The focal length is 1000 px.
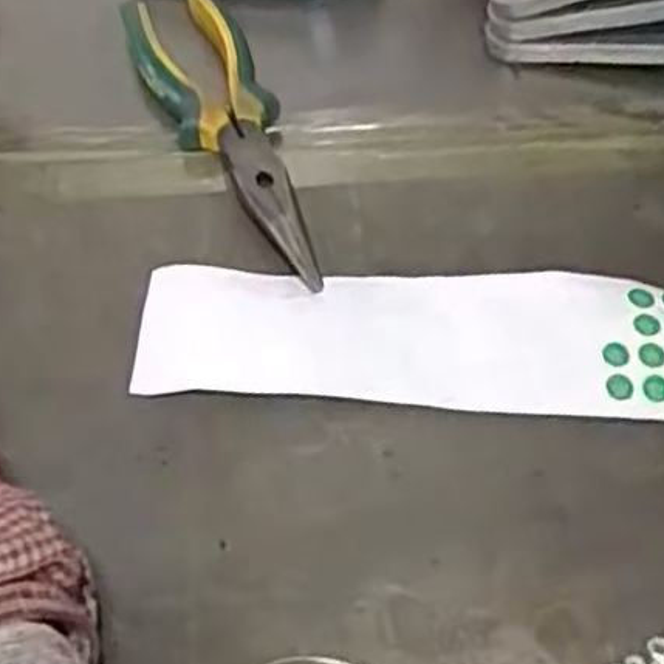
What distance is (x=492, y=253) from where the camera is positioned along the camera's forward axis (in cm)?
41.7

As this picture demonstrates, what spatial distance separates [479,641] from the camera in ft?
1.103

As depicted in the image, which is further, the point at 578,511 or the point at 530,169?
the point at 530,169

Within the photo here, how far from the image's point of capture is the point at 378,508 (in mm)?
359

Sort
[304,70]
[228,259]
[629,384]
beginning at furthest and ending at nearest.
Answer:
[304,70] → [228,259] → [629,384]

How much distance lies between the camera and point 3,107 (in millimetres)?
463

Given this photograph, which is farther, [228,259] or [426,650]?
[228,259]

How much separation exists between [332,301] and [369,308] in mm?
15

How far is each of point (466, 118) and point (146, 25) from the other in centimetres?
16.3

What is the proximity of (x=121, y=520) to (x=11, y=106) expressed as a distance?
21.9 centimetres

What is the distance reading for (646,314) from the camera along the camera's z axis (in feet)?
1.268

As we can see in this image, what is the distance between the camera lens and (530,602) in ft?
1.124

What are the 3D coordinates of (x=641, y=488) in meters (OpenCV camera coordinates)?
(0.107, 0.053, 0.361)

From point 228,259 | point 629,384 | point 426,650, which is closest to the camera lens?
point 426,650

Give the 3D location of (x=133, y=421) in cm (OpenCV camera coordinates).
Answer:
(-7.4, 3.3, 37.2)

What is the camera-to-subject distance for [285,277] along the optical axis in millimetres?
407

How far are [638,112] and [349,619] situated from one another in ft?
0.894

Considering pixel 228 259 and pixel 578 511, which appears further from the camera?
pixel 228 259

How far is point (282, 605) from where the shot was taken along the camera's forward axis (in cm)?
34.1

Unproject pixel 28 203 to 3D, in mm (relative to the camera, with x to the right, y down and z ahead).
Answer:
(-135, -57, 433)

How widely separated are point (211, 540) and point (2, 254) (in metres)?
0.161

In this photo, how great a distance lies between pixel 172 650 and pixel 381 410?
0.109 m

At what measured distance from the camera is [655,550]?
349mm
